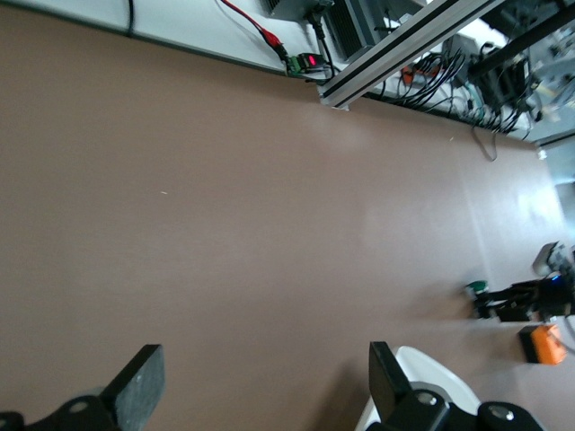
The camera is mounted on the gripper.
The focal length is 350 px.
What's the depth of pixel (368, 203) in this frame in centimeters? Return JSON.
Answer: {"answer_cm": 63.4}
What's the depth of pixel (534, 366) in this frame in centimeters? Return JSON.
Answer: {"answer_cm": 90.6}
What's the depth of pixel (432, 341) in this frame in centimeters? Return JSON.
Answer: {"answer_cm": 65.3}
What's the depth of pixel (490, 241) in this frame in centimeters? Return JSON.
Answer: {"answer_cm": 92.5}
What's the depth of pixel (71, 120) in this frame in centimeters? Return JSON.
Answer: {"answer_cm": 35.4}
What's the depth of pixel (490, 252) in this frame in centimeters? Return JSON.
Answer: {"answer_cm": 90.7}
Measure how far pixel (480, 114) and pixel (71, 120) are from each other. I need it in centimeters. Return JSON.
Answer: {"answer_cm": 103.9}
